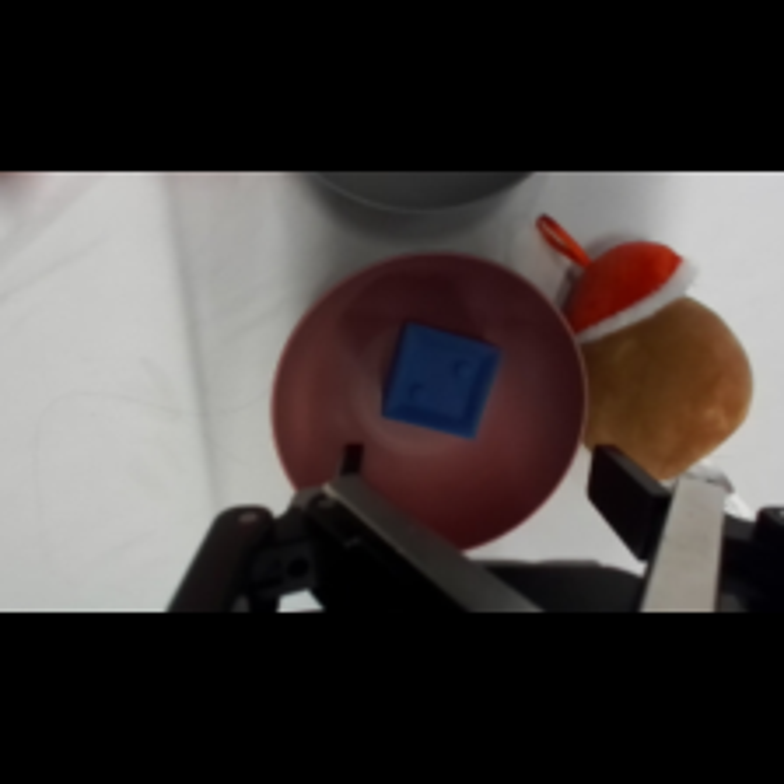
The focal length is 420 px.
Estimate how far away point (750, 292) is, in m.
0.28
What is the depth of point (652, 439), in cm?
23.2
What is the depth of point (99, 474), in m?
0.29
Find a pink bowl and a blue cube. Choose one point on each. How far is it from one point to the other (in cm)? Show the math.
Pink bowl: pixel (316, 376), depth ~ 25.3 cm
Blue cube: pixel (439, 379), depth ~ 25.1 cm
Gap in the image plane ~ 7.3 cm
Depth gap = 25.3 - 25.1 = 0.2 cm
Distance = sqrt(gap in the image plane**2 + depth gap**2) = sqrt(7.3**2 + 0.2**2) = 7.3 cm
